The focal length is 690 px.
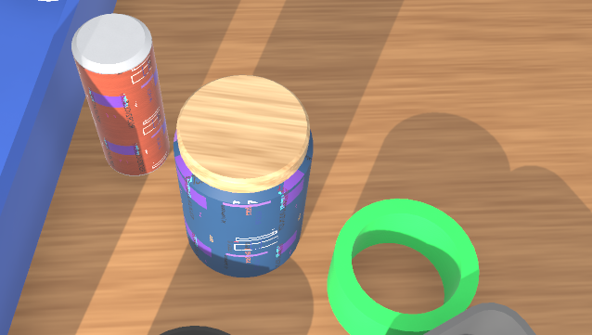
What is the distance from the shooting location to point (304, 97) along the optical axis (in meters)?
0.610

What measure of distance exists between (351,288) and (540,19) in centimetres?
36.7

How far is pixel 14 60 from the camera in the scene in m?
0.609

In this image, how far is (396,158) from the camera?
58.1 cm

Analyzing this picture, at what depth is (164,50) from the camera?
0.629 m

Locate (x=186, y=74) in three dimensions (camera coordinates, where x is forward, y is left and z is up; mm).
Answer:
(616, 97, 83)

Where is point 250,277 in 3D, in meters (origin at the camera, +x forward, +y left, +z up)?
(0.509, 0.033, -0.081)

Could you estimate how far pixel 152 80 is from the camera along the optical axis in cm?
47.9

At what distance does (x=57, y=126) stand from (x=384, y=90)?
0.920ft

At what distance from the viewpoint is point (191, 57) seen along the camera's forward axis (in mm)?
626

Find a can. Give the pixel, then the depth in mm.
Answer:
[122,92], 463 mm

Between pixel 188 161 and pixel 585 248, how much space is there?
0.327m

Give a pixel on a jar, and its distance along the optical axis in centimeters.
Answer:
[243,173], 40.3 centimeters

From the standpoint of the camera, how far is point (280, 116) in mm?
427

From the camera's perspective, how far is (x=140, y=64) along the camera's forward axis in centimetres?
45.3
